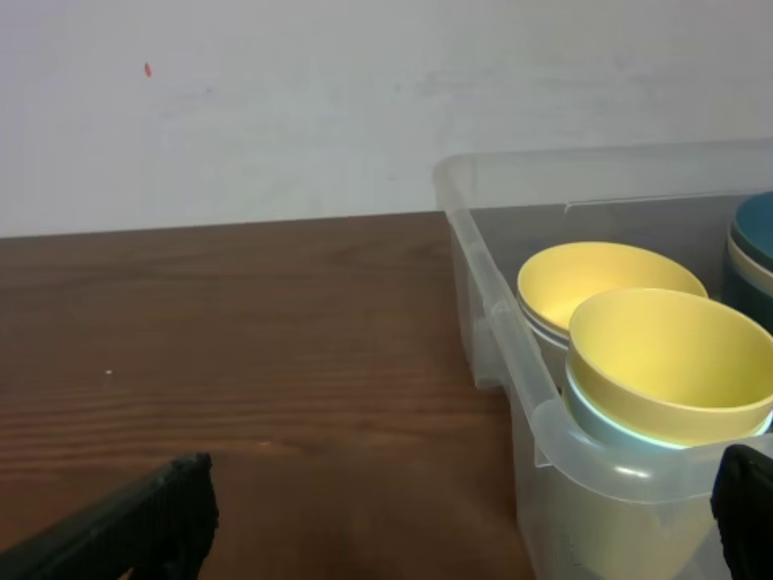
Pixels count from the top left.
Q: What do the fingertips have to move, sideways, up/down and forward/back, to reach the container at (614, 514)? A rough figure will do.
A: Right 2 inches, down 3 inches, forward 2 inches
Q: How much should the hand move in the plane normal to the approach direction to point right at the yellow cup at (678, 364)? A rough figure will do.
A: Right 4 inches, down 2 inches
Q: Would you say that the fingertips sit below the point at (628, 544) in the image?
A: No
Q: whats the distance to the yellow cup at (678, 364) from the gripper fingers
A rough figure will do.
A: Approx. 6 inches
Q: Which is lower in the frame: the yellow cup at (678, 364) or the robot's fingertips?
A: The robot's fingertips
